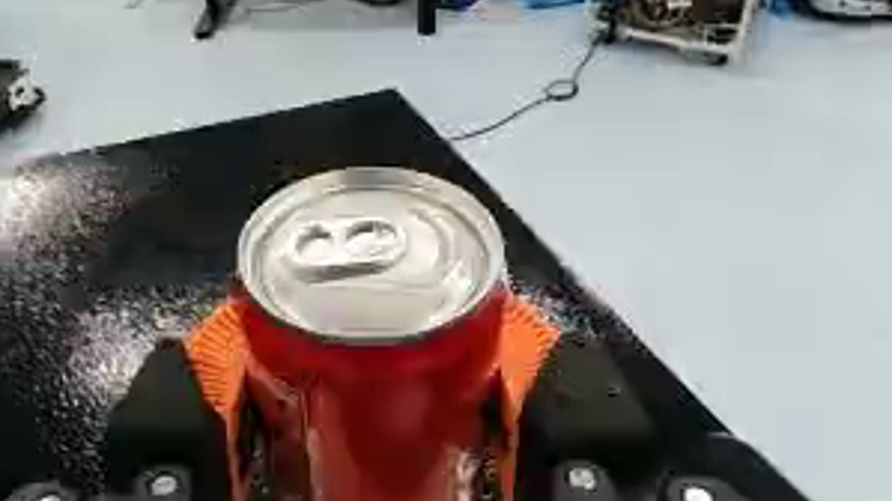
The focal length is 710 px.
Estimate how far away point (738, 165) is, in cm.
194.6
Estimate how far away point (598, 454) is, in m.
0.127
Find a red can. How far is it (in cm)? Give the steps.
Location: (368, 287)
Endpoints: (252, 392), (487, 392)
Apparent size = 487 - 252 = 235 px
Actual size ~ 4.8 cm
Distance = focal length * actual size / apparent size = 710 * 4.8 / 235 = 14.5 cm
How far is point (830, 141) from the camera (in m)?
2.041
